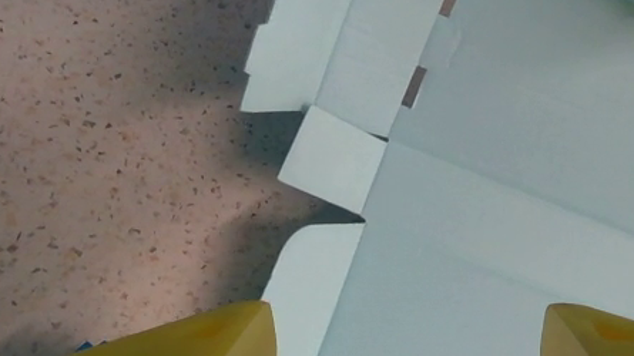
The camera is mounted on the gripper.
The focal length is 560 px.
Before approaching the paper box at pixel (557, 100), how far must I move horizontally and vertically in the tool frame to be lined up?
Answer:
Move the gripper 67 mm to the right and 31 mm down.
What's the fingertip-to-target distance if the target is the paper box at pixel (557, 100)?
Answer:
My estimate: 180 mm.
